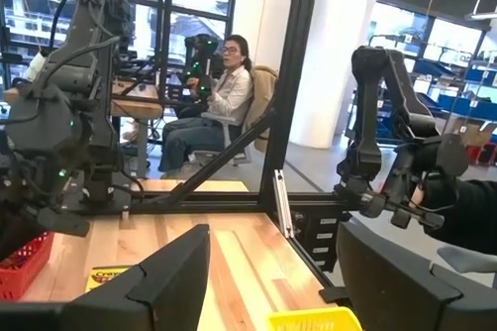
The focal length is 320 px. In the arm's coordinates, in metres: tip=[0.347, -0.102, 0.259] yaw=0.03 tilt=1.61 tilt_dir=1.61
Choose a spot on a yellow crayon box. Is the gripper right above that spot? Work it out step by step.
Yellow crayon box: pixel (102, 273)
Where the gripper would land: below the image
Gap right in the image: about -0.193 m
Gap up in the image: about 0.304 m
Image right, in the arm's axes = (cos(yaw), sin(yaw)) = (cos(0.03), sin(0.03)) = (1.000, 0.030)
Image up, in the arm's axes = (-sin(yaw), cos(yaw)) = (-0.030, 1.000)
Move = gap right * image right + gap up * image up = -0.193 * (1.000, 0.030) + 0.304 * (-0.030, 1.000) = (-0.202, 0.298) m
Goal = tip + move = (0.347, -0.102) + (-0.202, 0.298) = (0.145, 0.196) m
Length of the move = sqrt((-0.202)^2 + 0.298^2) = 0.360 m
Lined up (within 0.02 m)? 0.360 >= 0.02, so no
